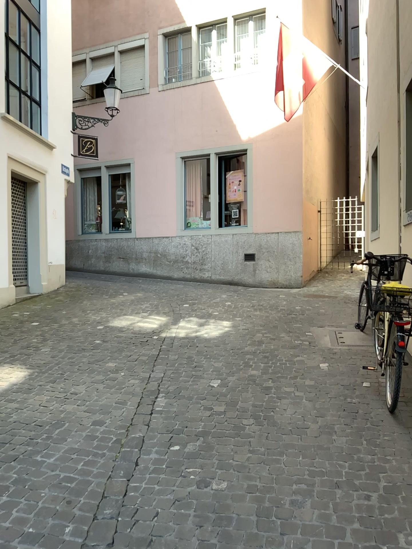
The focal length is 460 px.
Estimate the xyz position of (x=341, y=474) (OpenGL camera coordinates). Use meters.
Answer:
(0.74, -1.12, -2.55)

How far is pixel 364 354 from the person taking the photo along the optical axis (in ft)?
15.6

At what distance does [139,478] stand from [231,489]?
0.54m

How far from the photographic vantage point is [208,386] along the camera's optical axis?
4.05 meters

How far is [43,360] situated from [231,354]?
1965 mm

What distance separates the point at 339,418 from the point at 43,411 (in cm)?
219

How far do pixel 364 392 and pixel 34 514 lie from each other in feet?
8.55

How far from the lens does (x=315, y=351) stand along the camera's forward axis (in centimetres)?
489

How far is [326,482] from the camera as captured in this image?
247cm

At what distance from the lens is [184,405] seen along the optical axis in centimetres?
364

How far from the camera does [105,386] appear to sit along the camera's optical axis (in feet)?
13.3

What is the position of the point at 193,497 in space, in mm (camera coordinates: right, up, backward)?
(-71, -1170, -2393)

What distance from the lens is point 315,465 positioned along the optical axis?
8.69 feet

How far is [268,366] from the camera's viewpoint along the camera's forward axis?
4.49m

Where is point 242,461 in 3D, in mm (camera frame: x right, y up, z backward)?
(212, -1120, -2734)

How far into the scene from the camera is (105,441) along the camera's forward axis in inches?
120
